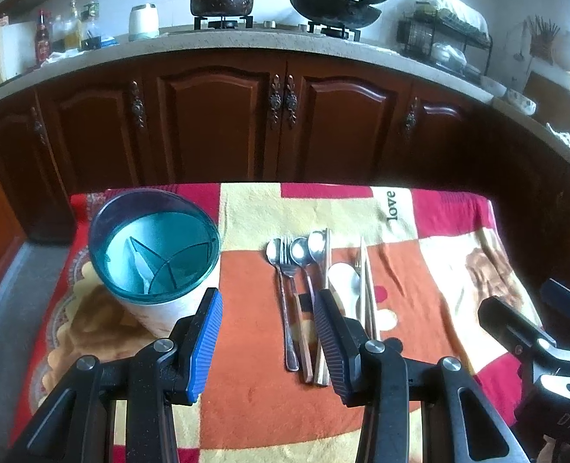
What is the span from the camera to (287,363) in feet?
0.866

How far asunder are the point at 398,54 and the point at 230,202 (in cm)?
65.6

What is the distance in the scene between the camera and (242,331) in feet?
0.940

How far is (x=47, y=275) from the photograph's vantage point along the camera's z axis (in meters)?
0.778

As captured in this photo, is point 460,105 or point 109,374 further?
point 460,105

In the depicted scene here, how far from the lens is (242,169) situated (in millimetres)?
807

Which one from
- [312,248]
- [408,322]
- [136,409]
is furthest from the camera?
[312,248]

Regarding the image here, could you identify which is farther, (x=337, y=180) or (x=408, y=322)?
(x=337, y=180)

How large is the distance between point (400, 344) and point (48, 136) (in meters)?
1.052

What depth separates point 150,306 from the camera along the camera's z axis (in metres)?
0.187

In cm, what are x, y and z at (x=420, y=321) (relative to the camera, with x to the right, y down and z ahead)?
(18.9, 12.2, 32.1)

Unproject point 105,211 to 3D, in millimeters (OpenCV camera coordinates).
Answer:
(-164, -19, 206)

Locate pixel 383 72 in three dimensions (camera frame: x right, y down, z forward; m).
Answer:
(0.294, -0.459, 0.645)

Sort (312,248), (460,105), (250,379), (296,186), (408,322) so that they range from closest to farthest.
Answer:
(250,379)
(408,322)
(312,248)
(296,186)
(460,105)

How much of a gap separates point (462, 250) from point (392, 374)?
1.585 ft

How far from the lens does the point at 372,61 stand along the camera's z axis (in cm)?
61.2

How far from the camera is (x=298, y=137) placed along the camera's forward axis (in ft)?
2.503

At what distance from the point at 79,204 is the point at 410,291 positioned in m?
0.548

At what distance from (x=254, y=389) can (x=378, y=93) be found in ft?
2.598

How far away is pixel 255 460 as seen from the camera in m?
0.182

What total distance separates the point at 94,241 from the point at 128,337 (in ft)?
0.430

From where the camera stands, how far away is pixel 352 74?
647 millimetres

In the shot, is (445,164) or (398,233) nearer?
(398,233)
